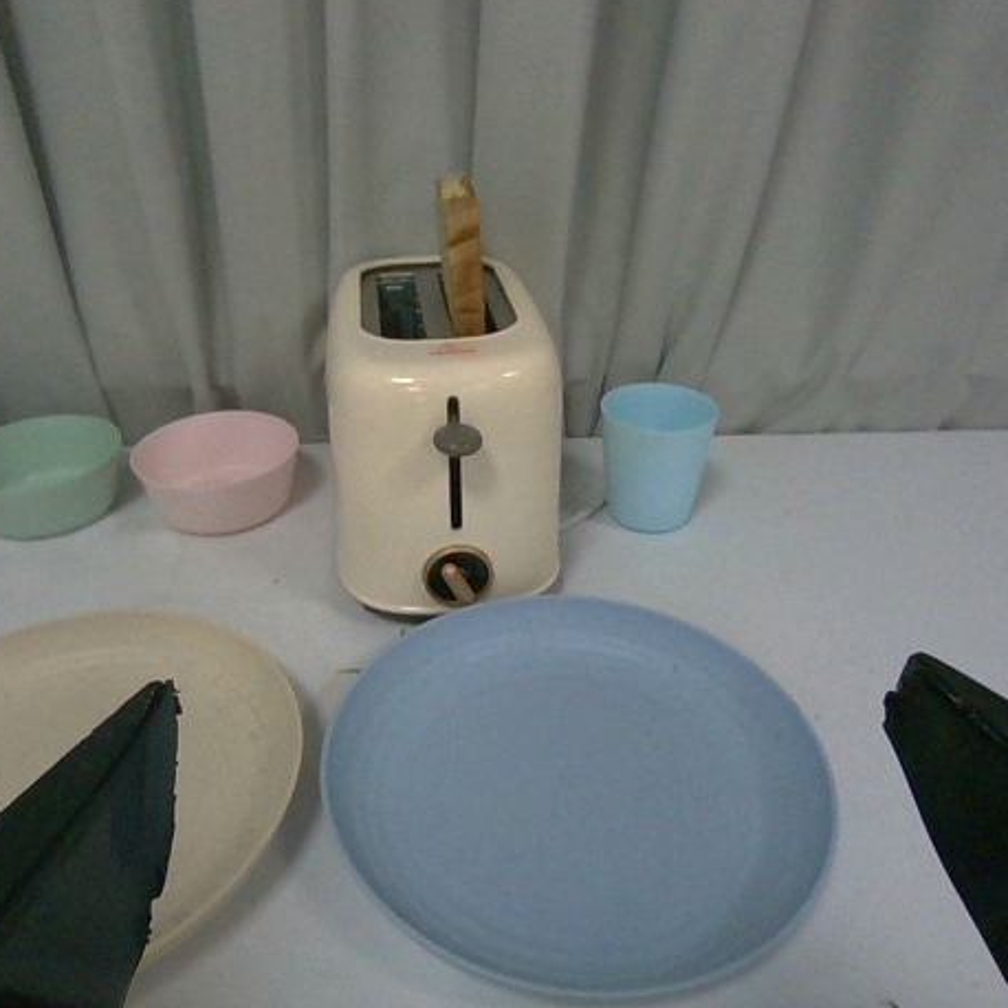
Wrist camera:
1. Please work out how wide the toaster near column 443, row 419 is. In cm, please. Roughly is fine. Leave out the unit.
13
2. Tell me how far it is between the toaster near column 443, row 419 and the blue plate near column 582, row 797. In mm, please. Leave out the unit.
196
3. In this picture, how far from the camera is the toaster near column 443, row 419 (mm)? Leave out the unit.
452
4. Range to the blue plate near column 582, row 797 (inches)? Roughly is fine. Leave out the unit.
16
